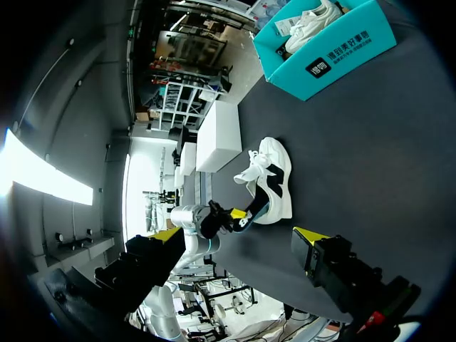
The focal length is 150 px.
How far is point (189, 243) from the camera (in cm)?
47.9
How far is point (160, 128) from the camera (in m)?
4.361
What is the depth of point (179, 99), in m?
3.228
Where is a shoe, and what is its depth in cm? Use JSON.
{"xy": [266, 176], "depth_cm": 43.5}
